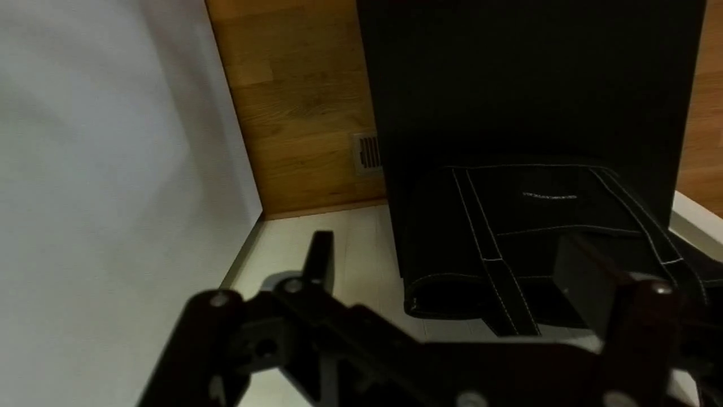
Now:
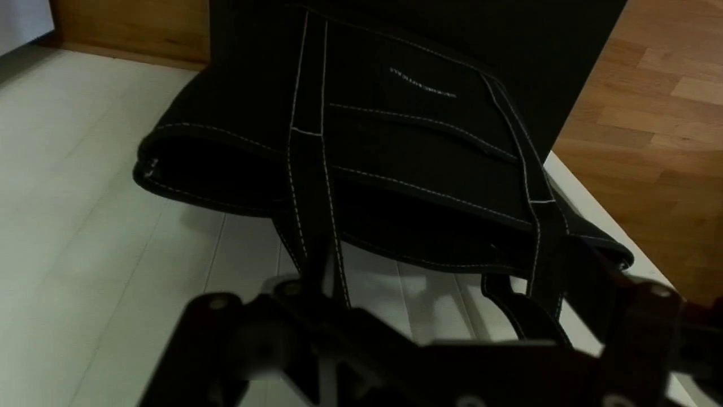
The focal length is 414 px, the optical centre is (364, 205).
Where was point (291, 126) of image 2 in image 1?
[482, 258]
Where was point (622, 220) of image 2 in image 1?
out of view
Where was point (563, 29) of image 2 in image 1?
[645, 114]
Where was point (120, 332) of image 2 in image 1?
out of view
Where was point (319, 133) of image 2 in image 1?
[500, 258]
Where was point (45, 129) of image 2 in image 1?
hidden
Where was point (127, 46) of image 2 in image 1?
[305, 206]
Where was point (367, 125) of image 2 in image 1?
[526, 242]
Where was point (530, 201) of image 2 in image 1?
[662, 263]
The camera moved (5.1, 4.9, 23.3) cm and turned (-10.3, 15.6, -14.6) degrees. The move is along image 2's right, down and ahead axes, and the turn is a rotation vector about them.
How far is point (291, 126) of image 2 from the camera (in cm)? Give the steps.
Match in image 1: (482, 258)
Lens distortion: small
With the camera's turn undone = (482, 258) rotated by (10.3, -15.6, 14.6) degrees = (360, 196)
Shift in y = 196 - 126 = 70 px
Pixels from centre = 196 - 205 = -9 px
Depth = (focal length * move down - pixels from centre * move ahead) / shift = (414 * 4.9 - (-9) * 23.3) / 70 = (2028.6 - (-209.7)) / 70 = 2238.3 / 70 = 32.0 cm
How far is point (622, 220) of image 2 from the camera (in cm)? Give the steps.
Match in image 1: out of view, so can't triangulate
Estimated depth: about 145.9 cm
